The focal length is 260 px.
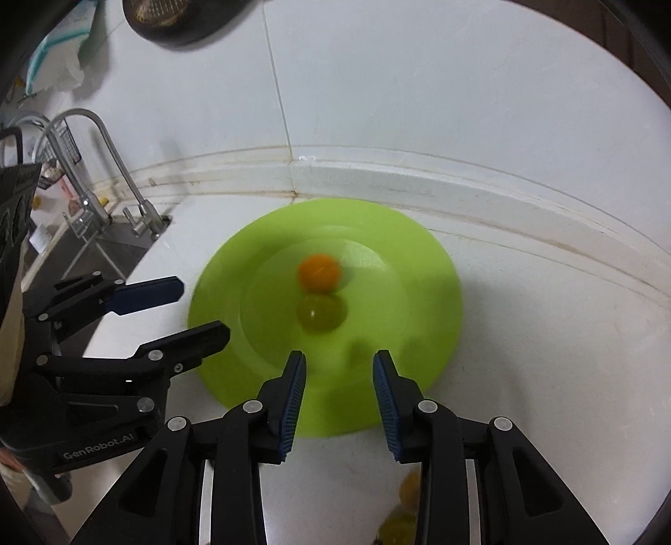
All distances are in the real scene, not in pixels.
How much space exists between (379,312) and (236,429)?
0.146m

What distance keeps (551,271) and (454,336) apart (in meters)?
0.162

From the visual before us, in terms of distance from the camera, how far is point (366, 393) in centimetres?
15.1

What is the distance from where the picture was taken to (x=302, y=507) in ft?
0.391

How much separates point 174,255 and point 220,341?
215 mm

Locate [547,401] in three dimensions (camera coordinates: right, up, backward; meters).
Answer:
(0.161, -0.088, -0.136)

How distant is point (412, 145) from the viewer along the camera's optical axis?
8.89 inches

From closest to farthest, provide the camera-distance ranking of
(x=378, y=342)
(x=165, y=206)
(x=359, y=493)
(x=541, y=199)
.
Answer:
(x=359, y=493), (x=378, y=342), (x=541, y=199), (x=165, y=206)

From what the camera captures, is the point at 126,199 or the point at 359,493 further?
the point at 126,199

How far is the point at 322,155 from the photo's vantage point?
0.876 feet

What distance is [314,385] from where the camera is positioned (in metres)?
0.162

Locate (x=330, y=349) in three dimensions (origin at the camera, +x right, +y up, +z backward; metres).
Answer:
(-0.006, -0.043, -0.181)

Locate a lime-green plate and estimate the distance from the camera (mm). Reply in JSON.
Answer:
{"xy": [399, 302], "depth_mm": 195}

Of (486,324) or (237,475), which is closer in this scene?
(237,475)

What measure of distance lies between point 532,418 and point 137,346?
355 mm

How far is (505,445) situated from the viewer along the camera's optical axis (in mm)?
52

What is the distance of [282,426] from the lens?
69 millimetres

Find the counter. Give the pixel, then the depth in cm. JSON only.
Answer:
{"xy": [335, 489], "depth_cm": 12.6}

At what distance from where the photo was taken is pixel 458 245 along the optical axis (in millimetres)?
235

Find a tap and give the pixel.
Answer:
[124,172]
